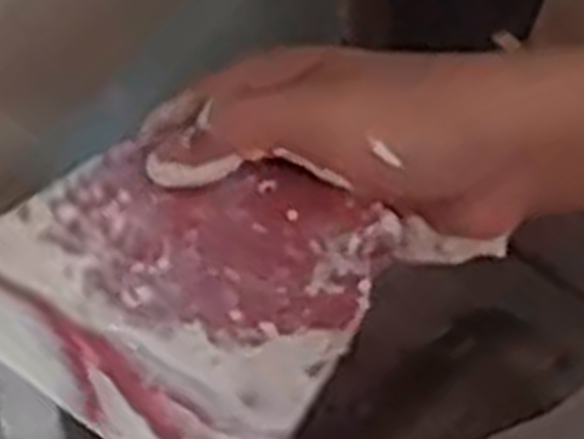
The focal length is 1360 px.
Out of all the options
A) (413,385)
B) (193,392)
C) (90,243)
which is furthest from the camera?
(413,385)

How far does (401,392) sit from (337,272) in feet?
4.190

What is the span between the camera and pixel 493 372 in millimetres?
1399

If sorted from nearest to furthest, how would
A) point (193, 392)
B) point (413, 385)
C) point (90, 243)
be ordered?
point (193, 392) < point (90, 243) < point (413, 385)

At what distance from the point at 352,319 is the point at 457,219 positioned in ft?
0.236

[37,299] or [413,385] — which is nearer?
[37,299]

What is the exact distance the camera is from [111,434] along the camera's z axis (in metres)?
0.365

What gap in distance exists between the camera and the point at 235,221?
16.05 inches

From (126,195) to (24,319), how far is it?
5.2cm

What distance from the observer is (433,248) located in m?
0.438

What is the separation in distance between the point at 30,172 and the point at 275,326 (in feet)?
1.863

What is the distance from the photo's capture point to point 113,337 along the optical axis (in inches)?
15.15

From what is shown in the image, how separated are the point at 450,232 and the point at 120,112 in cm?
54.1

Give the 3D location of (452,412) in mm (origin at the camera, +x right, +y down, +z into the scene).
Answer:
(167, 201, 1407)

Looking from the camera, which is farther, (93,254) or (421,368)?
(421,368)

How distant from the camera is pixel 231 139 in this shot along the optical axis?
40.5 centimetres

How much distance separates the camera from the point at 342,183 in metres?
0.408

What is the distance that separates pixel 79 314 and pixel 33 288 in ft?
0.058

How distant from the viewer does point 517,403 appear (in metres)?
1.389

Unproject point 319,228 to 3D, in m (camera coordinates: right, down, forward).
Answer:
(0.008, 0.003, 0.402)

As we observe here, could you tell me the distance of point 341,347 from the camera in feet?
1.227

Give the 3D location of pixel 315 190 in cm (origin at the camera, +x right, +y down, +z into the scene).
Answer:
(0.7, -0.9, 40.9)
